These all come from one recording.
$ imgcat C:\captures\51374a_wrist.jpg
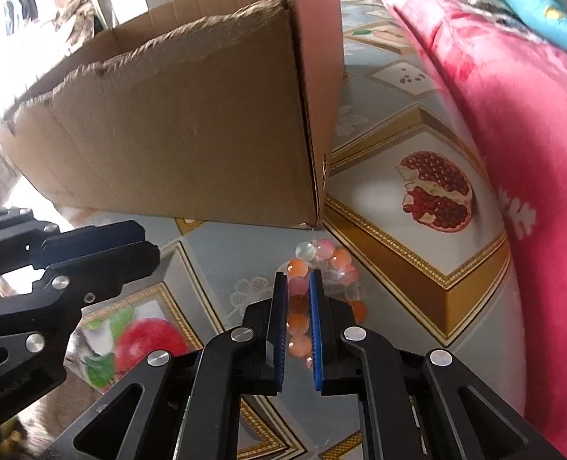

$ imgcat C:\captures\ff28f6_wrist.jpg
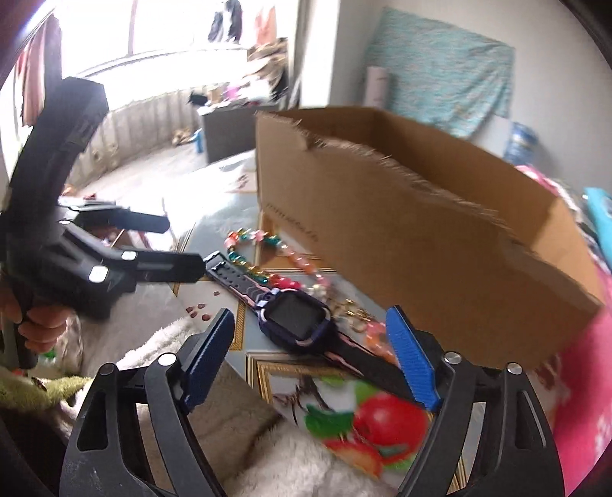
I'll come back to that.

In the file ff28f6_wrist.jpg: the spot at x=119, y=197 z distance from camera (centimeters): 122.5
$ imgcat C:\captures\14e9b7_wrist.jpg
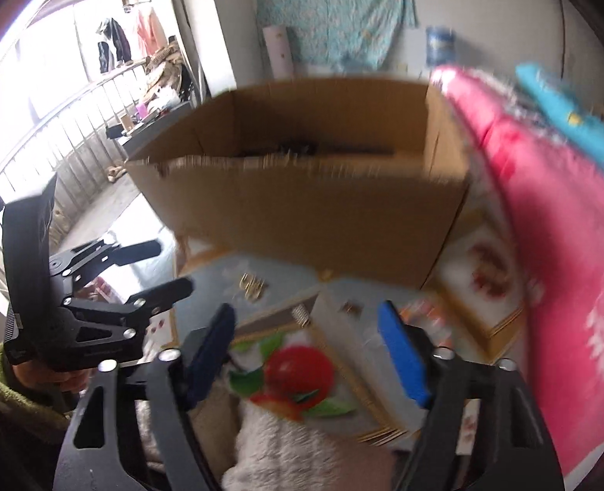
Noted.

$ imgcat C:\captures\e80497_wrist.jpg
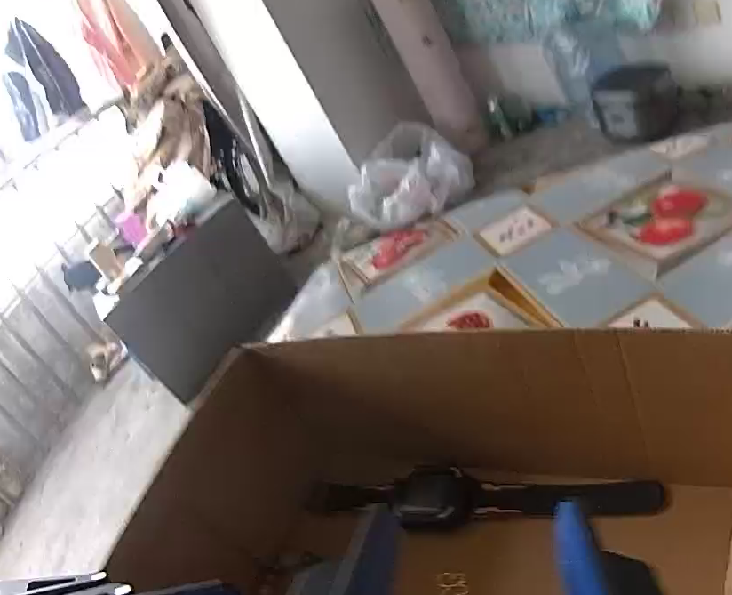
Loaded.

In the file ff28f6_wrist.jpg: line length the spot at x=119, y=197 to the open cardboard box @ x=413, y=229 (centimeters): 185.9
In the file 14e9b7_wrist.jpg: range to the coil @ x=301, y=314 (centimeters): 17.1
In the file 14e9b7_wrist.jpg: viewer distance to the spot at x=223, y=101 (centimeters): 29.2
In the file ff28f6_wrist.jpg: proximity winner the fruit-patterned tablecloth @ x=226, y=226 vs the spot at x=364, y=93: fruit-patterned tablecloth @ x=226, y=226
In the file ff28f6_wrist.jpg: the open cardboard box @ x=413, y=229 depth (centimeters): 13.0
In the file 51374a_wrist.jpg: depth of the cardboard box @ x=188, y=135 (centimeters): 10.2
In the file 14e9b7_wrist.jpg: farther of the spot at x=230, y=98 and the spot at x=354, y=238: spot at x=230, y=98
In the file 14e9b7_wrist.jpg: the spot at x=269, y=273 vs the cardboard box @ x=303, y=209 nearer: cardboard box @ x=303, y=209
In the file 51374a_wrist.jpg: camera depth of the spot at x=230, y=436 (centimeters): 4.8
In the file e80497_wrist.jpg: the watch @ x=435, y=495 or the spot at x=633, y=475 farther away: watch @ x=435, y=495
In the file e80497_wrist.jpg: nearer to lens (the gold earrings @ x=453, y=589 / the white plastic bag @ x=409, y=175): gold earrings
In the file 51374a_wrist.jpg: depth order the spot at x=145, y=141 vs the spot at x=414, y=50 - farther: spot at x=414, y=50
